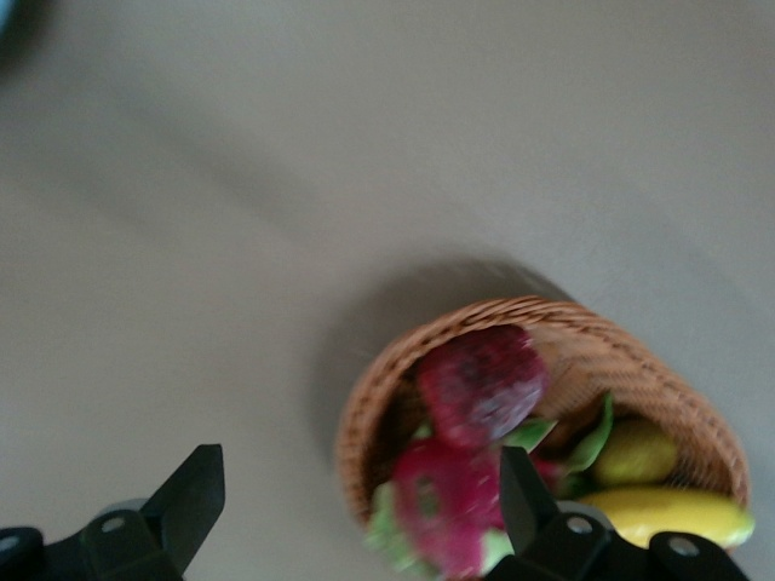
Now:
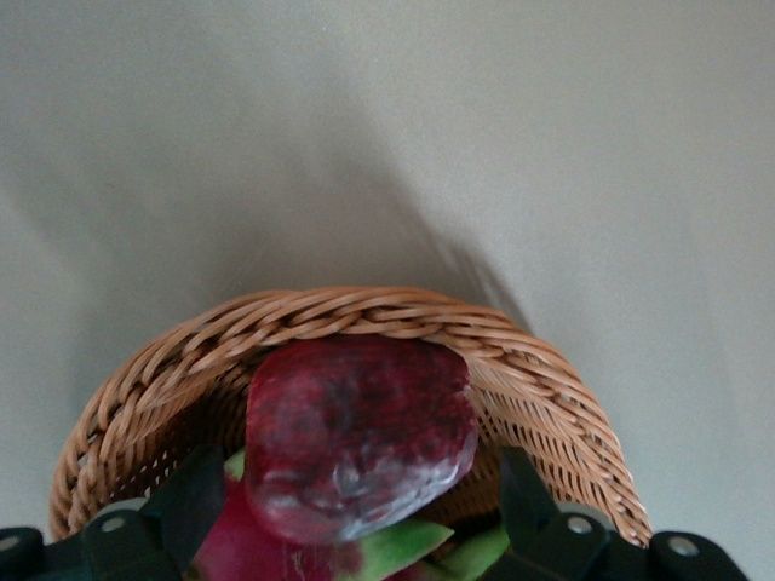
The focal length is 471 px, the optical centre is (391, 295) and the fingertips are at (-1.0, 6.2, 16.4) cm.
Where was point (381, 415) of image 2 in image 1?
[489, 368]
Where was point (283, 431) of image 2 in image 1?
[445, 393]
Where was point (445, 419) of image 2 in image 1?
[521, 360]
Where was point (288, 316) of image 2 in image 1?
[426, 338]
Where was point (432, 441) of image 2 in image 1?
[520, 372]
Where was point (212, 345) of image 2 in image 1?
[391, 367]
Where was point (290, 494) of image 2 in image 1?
[458, 422]
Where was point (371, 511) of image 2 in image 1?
[502, 418]
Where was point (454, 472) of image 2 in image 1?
[539, 386]
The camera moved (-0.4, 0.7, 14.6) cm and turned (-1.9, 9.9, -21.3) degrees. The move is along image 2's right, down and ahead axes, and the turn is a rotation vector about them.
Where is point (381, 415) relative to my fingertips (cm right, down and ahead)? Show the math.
Match in image 1: (489, 368)
Lens distortion: small
With the camera's turn undone = (489, 368) rotated by (1.9, -9.9, 21.3) degrees = (378, 367)
Shift in y = 367 - 415 = -48 px
Pixels from centre = 367 - 295 = 72 px
Depth = (focal length * move down - pixels from centre * move ahead) / shift = (471 * 0.7 - 72 * 14.6) / (-48) = (329.7 - 1051.2) / (-48) = -721.5 / (-48) = 15.0 cm
Right of the camera = (x - centre x) * depth / focal length = (381 - 391) * 15.0 / 471 = -0.3 cm
Down from the camera = (y - centre y) * depth / focal length = (415 - 295) * 15.0 / 471 = 3.8 cm
Offset = (right, down, depth) - fingertips = (-0.3, 3.8, 15.0) - (-1.0, 6.2, 16.4) = (0.7, -2.4, -1.4) cm
Between the fingers? no
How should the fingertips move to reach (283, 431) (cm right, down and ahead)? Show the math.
Match in image 1: (445, 393)
Lens distortion: small
With the camera's turn undone = (445, 393) rotated by (1.9, -9.9, 21.3) degrees = (329, 375)
Shift in y = 375 - 431 = -56 px
Pixels from centre = 375 - 295 = 80 px
Depth = (focal length * move down - pixels from centre * move ahead) / shift = (471 * 0.7 - 80 * 14.6) / (-56) = (329.7 - 1168) / (-56) = -838.3 / (-56) = 15.0 cm
Right of the camera = (x - centre x) * depth / focal length = (283 - 391) * 15.0 / 471 = -3.4 cm
Down from the camera = (y - centre y) * depth / focal length = (431 - 295) * 15.0 / 471 = 4.3 cm
Offset = (right, down, depth) - fingertips = (-3.4, 4.3, 15.0) - (-1.0, 6.2, 16.4) = (-2.4, -1.9, -1.4) cm
Between the fingers? no
